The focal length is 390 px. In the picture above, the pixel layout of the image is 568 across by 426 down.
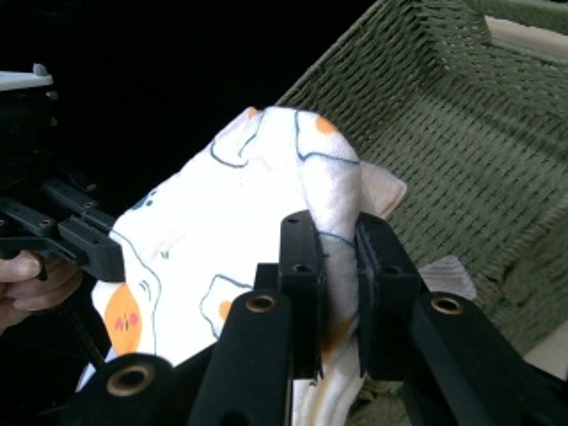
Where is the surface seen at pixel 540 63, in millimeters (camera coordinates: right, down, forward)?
(191, -112, 281)

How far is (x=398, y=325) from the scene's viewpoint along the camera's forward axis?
0.08 metres

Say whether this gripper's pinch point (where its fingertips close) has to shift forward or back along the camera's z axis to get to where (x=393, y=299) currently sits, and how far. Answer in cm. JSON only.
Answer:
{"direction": "back", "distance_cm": 3.4}

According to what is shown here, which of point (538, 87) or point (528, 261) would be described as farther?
point (538, 87)

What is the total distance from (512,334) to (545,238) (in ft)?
0.25

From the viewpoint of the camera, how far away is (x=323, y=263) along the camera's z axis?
96mm

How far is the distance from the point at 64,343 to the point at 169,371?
1562 mm

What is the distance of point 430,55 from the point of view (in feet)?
1.29

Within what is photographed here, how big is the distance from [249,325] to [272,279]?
2.2 centimetres

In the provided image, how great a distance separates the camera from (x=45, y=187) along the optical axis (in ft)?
0.76

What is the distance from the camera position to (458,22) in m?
0.33

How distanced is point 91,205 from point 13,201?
0.04 meters

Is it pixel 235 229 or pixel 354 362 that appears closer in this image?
pixel 354 362

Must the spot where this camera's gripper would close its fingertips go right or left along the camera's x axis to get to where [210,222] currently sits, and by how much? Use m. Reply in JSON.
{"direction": "left", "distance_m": 0.042}

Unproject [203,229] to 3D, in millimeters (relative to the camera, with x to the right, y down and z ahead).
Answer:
(-34, 7, 163)

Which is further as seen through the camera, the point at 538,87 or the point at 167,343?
the point at 538,87

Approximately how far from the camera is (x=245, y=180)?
161 mm

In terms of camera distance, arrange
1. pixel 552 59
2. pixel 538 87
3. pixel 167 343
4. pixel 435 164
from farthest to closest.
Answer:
pixel 435 164 → pixel 538 87 → pixel 552 59 → pixel 167 343

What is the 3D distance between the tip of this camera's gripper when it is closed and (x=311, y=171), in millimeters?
25

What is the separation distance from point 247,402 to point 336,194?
76 millimetres

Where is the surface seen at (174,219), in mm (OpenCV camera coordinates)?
(-49, 3, 173)

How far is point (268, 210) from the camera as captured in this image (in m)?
0.14

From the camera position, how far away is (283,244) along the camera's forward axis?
3.64 inches

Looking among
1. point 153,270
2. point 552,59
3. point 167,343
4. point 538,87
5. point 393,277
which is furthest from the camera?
point 538,87

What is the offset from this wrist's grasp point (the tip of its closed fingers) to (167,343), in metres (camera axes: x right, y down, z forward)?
(-0.056, 0.044, 0.037)

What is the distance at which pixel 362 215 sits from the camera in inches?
4.64

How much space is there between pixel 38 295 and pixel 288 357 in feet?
0.80
